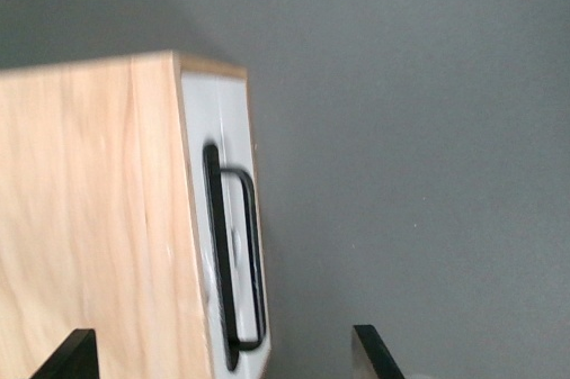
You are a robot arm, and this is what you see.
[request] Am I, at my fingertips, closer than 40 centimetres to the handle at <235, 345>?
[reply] yes
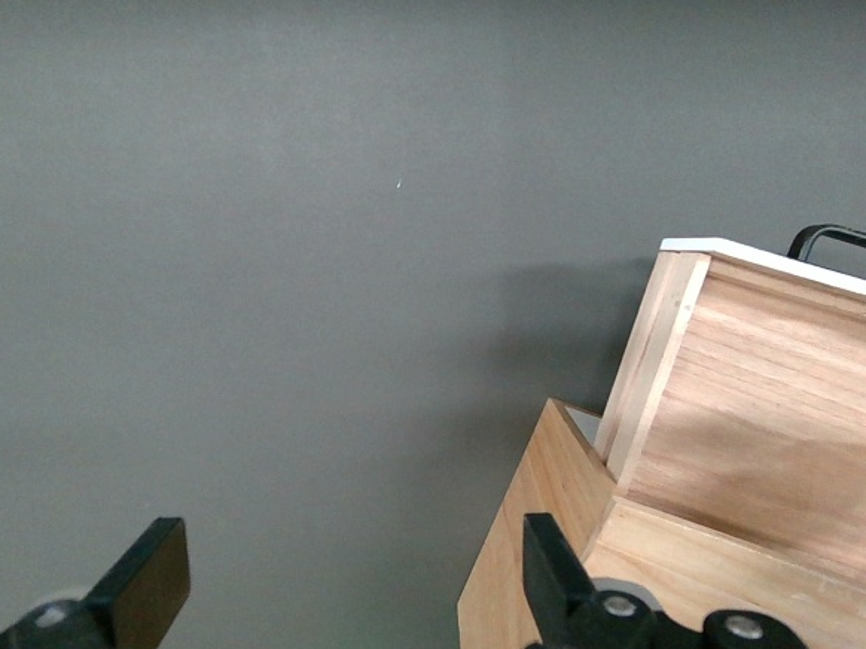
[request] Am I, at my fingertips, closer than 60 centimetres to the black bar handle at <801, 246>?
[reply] yes
